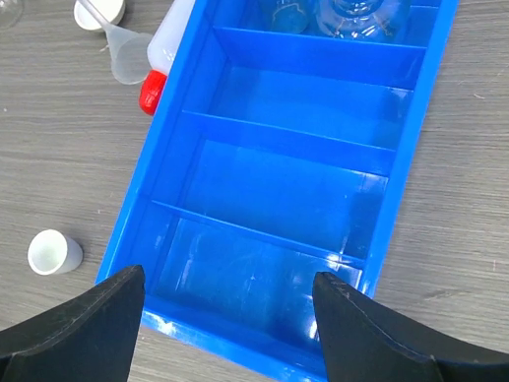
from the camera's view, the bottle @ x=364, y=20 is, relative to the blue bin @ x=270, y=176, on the right.
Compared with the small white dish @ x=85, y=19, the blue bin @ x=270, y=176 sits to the right in the photo.
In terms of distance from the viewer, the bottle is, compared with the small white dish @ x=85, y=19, closer.
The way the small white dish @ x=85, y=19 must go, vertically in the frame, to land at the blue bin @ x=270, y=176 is down.
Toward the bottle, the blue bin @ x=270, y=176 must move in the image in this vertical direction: up.
